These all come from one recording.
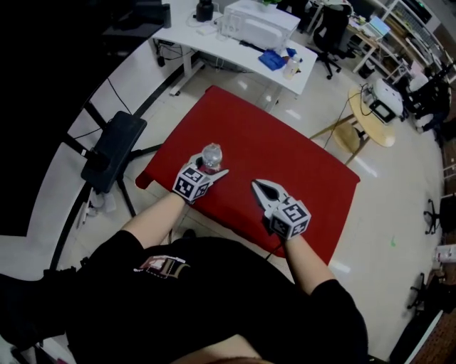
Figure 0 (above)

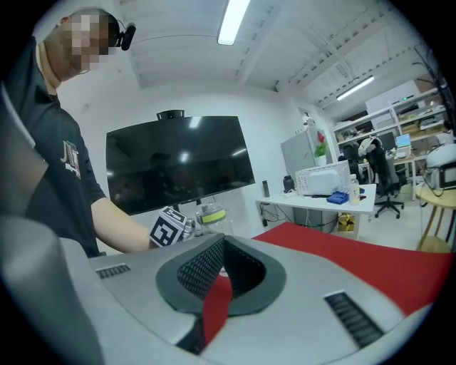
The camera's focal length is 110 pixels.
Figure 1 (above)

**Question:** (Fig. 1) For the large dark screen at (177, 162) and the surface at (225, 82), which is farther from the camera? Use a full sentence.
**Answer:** Ranking the large dark screen at (177, 162) and the surface at (225, 82) by depth, the farther comes out as the surface at (225, 82).

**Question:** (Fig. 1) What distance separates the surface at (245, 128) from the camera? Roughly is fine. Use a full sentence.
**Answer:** The surface at (245, 128) sits 153 centimetres from the camera.

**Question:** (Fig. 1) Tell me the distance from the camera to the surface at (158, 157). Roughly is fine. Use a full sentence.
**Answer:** By my estimate, the surface at (158, 157) is 72 centimetres from the camera.

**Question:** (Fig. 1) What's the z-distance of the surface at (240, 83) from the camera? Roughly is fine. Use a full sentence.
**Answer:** The depth of the surface at (240, 83) is 162 centimetres.

